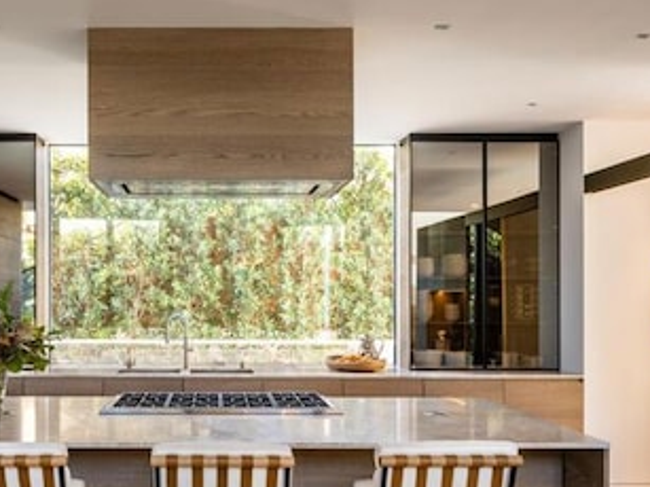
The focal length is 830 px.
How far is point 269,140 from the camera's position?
13.4 feet

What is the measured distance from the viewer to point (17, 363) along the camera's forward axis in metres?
3.39

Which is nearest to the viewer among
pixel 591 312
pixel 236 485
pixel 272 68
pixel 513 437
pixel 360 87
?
pixel 236 485

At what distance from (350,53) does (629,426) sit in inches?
148

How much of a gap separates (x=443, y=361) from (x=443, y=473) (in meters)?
3.75

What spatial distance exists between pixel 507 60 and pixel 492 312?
7.82 feet

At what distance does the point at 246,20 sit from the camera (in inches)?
156

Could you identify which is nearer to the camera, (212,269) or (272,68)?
(272,68)

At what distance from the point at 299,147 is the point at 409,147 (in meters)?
2.77

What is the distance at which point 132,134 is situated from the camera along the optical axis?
156 inches

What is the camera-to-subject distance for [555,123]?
256 inches

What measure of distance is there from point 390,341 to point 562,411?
1377mm

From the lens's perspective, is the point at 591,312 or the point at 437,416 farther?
the point at 591,312

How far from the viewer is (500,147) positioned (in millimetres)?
6775

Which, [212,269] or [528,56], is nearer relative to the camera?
[528,56]

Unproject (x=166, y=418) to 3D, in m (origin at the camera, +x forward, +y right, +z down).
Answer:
(3.63, -0.71, 0.78)

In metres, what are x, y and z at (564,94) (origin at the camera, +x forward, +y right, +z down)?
(5.58, 1.46, -0.91)

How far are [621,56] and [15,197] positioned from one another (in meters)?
4.33

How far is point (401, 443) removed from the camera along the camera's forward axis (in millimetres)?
2923

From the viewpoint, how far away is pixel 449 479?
2.88m

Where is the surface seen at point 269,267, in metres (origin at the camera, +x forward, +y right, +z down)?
(6.66, -0.45, 0.20)

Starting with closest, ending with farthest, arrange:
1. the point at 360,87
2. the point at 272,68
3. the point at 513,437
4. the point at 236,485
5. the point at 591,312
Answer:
the point at 236,485 → the point at 513,437 → the point at 272,68 → the point at 360,87 → the point at 591,312

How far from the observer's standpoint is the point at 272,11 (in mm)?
3856
